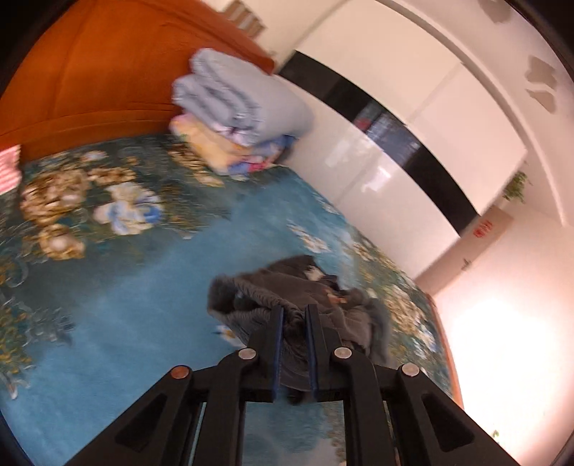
Camera distance of pixel (346, 150)?

The depth is 153.0cm.

I'd like the distance from the camera to pixel (176, 309).

Close to 38.0cm.

From where this photo was taken, how far away is pixel (455, 178)?

Estimated at 138.0cm.

Need to know how much deeper pixel (447, 257) is than pixel (346, 241).

About 168.1cm.

What is the depth value of pixel (269, 129)?

Depth: 67.1cm.

